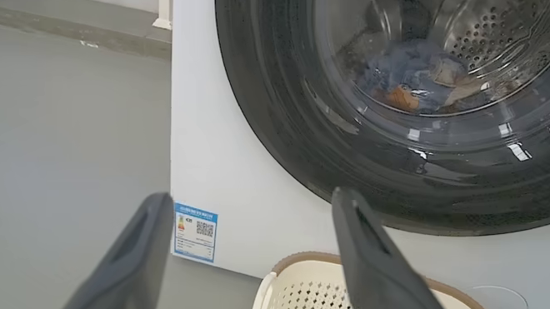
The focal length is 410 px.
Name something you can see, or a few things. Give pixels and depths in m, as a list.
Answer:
- steel drum (507,22): 0.409 m

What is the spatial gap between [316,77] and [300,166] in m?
0.099

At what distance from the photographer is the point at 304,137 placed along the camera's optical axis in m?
0.441

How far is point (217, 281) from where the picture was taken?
64.1 centimetres

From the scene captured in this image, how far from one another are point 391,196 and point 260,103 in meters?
0.176

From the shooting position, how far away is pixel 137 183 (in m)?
0.787

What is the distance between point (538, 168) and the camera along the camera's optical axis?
41.0 cm

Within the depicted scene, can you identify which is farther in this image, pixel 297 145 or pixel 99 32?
pixel 99 32

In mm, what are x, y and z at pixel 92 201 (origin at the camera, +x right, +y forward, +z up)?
(-330, 732, -87)

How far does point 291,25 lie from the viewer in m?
0.402

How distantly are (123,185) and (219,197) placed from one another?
31.1 cm

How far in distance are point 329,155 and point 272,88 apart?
0.097 metres

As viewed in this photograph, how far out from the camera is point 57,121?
2.997 ft

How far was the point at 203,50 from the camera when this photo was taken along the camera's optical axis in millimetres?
438

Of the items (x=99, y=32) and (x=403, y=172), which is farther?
(x=99, y=32)

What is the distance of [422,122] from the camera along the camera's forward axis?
500mm

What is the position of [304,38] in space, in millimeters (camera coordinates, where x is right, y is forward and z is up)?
(31, 416, 120)

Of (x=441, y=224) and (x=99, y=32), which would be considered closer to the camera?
(x=441, y=224)
